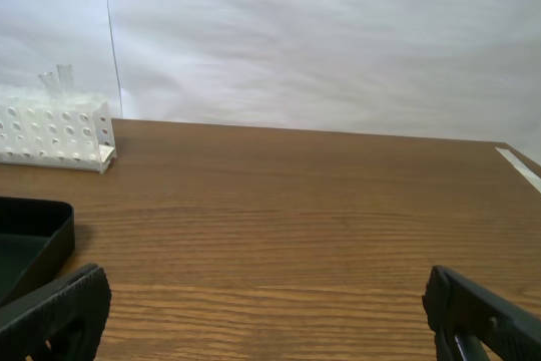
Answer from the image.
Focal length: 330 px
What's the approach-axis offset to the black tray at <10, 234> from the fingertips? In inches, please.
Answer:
That'd be 7.6 in.
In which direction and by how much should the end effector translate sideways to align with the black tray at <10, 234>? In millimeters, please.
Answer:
Looks like 267 mm to the left.
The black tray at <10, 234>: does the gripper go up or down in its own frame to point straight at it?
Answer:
It's down.
